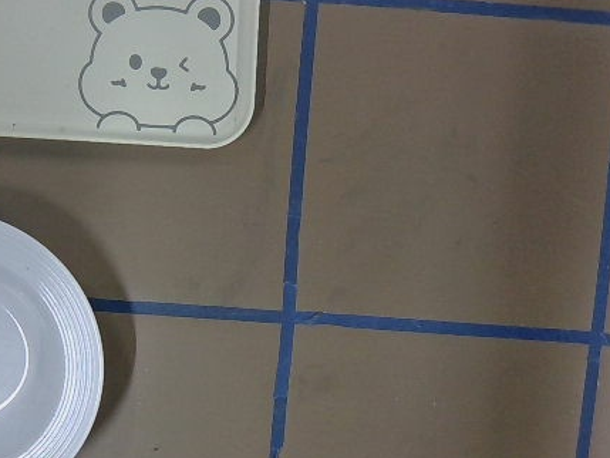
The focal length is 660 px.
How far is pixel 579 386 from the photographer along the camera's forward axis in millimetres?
523

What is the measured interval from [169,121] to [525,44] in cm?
27.0

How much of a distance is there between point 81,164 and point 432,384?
1.038ft

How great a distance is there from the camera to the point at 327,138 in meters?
0.50

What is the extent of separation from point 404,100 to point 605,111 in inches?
5.98

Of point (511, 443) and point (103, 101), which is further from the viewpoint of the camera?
point (511, 443)

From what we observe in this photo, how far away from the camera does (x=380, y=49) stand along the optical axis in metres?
0.49

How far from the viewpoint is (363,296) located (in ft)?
1.66

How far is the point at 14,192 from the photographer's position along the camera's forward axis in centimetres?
47.9

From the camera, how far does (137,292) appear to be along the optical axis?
49.2cm

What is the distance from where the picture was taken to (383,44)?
49.5cm

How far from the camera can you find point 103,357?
465mm

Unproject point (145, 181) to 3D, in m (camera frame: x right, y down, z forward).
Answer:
(-0.119, -0.036, 0.487)

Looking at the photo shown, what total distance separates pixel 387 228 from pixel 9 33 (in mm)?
314

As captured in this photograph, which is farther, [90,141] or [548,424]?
[548,424]

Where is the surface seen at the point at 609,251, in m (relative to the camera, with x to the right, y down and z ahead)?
(0.232, 0.017, 0.518)

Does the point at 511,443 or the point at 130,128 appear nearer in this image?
the point at 130,128

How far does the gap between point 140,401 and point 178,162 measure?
0.610 ft

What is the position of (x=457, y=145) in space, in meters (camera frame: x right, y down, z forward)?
(0.114, -0.062, 0.504)

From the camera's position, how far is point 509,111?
0.51m

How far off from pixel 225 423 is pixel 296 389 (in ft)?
0.20
